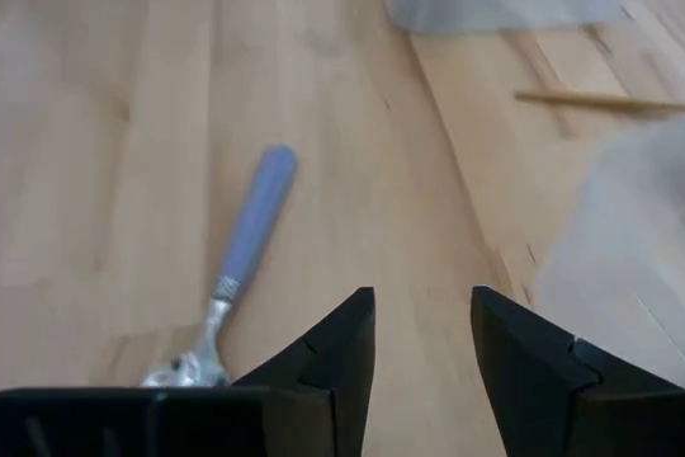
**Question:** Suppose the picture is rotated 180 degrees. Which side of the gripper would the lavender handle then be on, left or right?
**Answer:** Right.

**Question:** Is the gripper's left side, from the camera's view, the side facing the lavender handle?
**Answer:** Yes.

